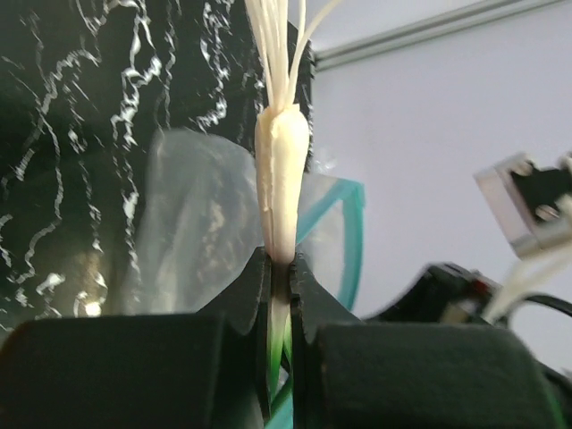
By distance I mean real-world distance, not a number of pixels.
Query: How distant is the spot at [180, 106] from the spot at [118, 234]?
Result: 17.1 cm
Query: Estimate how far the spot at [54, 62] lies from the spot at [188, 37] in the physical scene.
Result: 17.5 cm
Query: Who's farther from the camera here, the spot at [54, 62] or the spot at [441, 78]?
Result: The spot at [441, 78]
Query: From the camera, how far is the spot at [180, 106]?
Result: 42.1 cm
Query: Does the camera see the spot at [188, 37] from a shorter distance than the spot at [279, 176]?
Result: No
